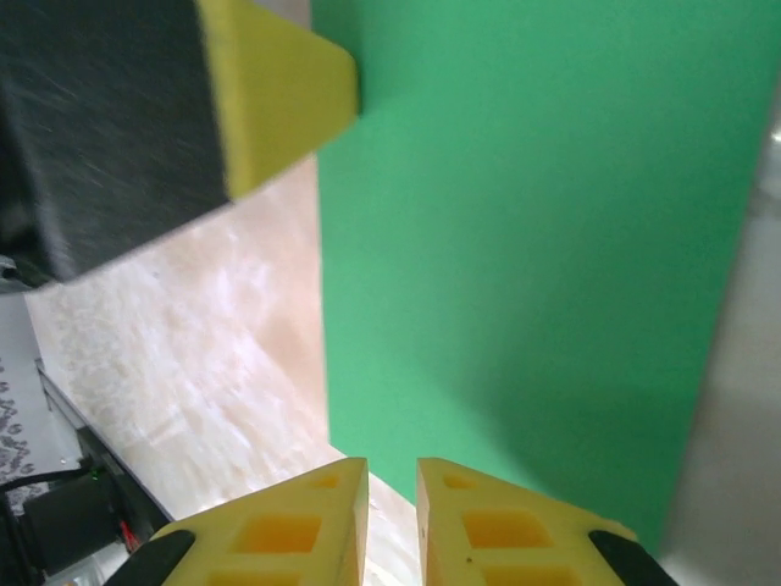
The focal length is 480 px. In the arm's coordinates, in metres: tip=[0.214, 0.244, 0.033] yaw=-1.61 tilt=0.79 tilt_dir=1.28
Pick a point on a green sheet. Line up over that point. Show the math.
Green sheet: pixel (538, 182)
Where the gripper would land: (469, 429)
Offset right in the picture: about 0.014 m
Offset up in the picture: about 0.056 m
Picture right, in the arm's axes = (cos(yaw), sin(yaw)) = (cos(-1.61), sin(-1.61)) = (-0.039, -0.999)
Picture up, in the arm's axes = (-sin(yaw), cos(yaw)) = (0.999, -0.039)
Move = offset right * picture right + offset up * picture up = 0.014 * (-0.039, -0.999) + 0.056 * (0.999, -0.039) = (0.055, -0.016) m
Goal = tip + move = (0.214, 0.244) + (0.055, -0.016) = (0.269, 0.228) m
Length of the move = sqrt(0.055^2 + (-0.016)^2) = 0.057 m
Lined up already (within 0.02 m)? 0.057 >= 0.02, so no
